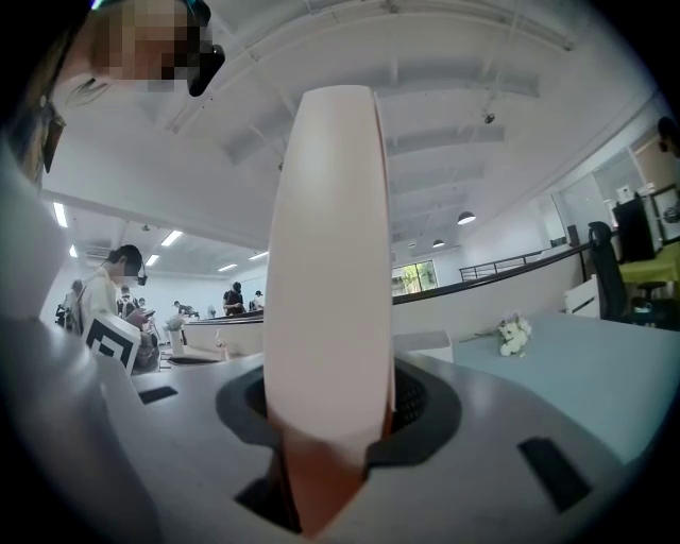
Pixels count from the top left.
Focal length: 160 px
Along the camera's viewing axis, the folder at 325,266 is 6.0 centimeters out.
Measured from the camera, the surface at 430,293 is 72.3 centimeters away.
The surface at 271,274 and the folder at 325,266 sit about 2.2 centimeters from each other.
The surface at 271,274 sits 6.1 centimeters from the camera.
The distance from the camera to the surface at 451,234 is 465.3 centimeters.
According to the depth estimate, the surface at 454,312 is 66.7 centimeters from the camera.
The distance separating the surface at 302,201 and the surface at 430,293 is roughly 81.7 centimeters.
